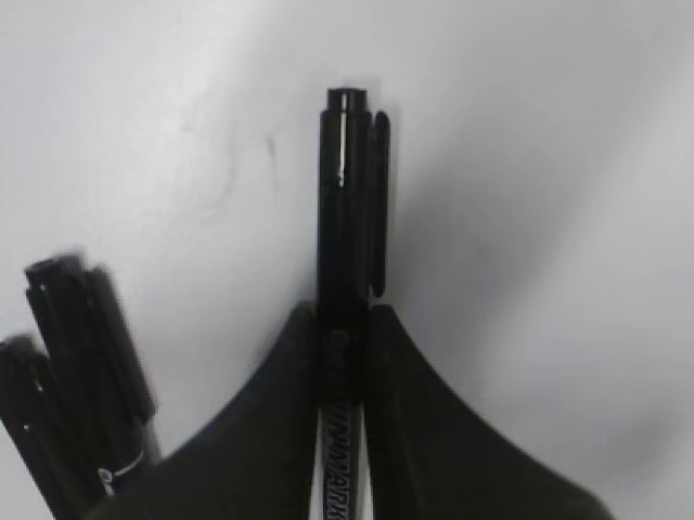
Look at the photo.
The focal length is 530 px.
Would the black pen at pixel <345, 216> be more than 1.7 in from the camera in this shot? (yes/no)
Yes
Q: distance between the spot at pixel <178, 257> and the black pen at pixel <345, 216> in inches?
About 1.5 in
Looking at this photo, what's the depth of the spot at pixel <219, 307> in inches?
About 4.6 in
